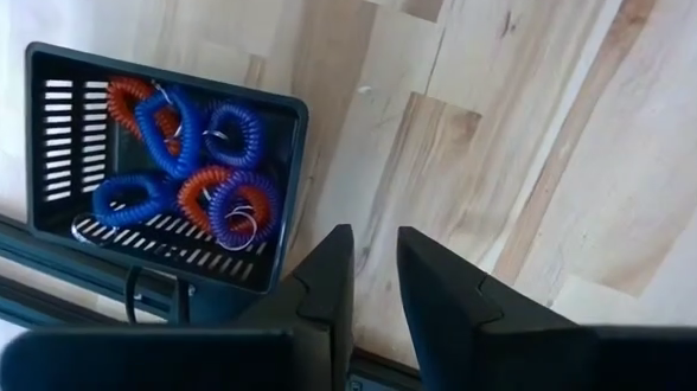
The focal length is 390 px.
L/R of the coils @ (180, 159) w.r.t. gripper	left
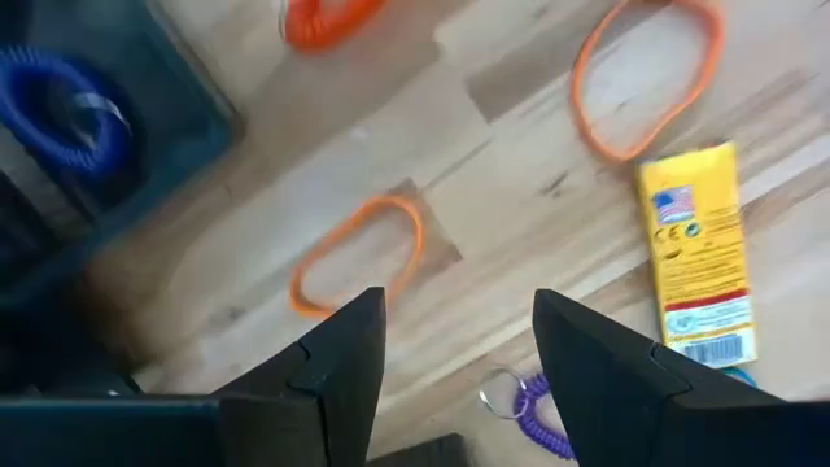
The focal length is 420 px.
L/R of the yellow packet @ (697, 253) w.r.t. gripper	right
